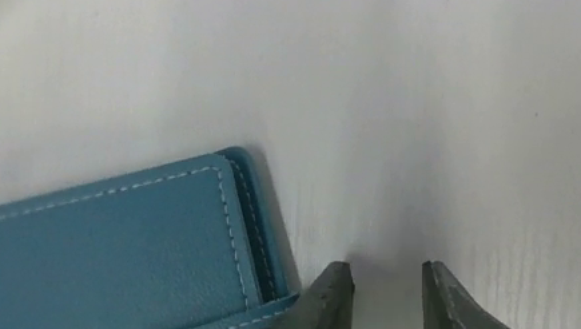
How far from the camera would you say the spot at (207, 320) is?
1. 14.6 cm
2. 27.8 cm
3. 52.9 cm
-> 1
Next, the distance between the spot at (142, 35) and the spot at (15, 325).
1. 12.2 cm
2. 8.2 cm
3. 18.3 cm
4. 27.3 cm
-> 2
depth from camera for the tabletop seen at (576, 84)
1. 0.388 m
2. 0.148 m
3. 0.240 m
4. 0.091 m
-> 2
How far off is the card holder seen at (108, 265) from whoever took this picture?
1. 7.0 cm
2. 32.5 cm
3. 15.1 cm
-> 3
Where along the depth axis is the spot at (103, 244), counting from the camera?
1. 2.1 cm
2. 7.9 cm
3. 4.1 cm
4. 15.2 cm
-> 4
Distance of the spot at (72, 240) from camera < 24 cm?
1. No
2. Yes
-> 2
